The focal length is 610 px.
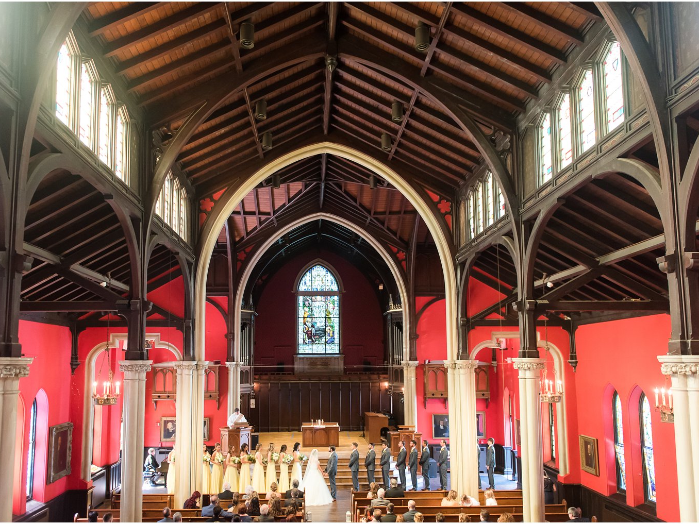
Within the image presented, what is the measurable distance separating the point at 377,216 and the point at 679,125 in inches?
701

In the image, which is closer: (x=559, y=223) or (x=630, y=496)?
(x=559, y=223)

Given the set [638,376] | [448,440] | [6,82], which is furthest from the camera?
[448,440]

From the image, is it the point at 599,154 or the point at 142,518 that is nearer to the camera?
the point at 599,154

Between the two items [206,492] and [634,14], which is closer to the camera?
[634,14]

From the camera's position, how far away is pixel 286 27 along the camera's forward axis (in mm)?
13262

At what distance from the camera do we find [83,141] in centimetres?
997

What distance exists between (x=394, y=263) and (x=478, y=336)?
4.69 m

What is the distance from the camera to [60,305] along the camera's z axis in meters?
13.7

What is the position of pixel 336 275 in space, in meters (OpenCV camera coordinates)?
(-0.69, 0.73, 33.59)

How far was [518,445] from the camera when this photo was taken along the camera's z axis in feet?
75.7

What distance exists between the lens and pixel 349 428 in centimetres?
3177

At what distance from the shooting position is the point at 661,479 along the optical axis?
1577cm

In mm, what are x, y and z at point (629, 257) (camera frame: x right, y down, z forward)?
(5904, -87, 13052)

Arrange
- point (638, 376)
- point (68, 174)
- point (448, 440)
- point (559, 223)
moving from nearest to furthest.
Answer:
point (68, 174), point (559, 223), point (638, 376), point (448, 440)

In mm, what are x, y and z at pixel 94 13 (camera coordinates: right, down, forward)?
(-4078, -3983, 9760)

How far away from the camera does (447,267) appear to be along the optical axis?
19.6 m

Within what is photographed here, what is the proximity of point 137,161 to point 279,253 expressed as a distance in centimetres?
1801

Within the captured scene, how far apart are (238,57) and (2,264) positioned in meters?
7.31

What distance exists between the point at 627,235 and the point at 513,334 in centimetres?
1171

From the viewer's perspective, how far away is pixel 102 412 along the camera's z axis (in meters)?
22.4

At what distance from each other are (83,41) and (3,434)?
6.16 metres

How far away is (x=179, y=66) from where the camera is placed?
39.6 ft
